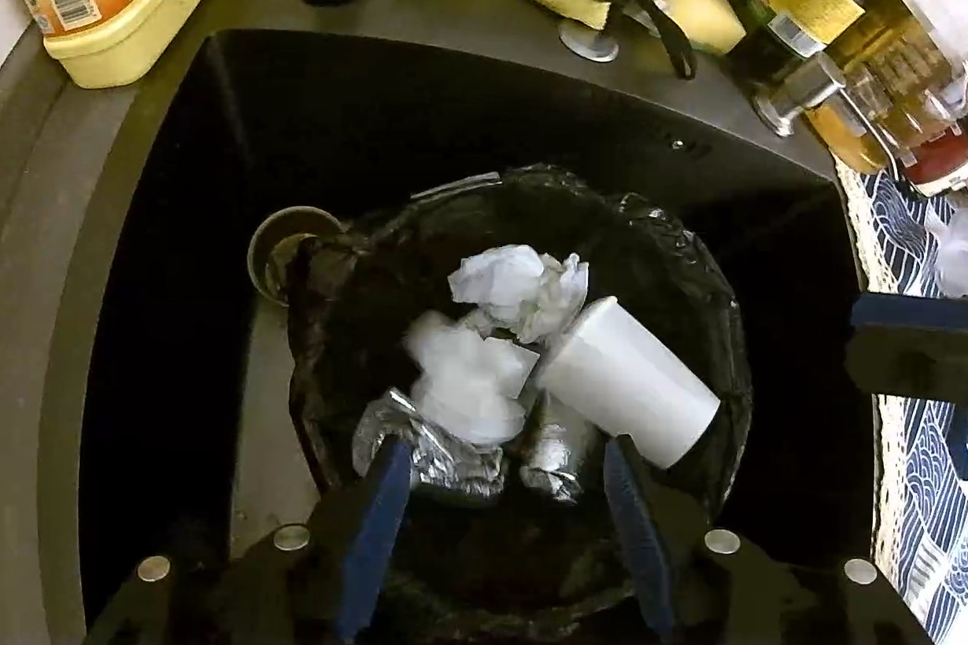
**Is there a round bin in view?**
Yes

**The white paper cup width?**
~0.061 meters

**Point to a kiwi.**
I don't see any kiwi in this image.

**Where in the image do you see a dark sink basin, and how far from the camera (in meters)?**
(147, 274), 0.169 meters

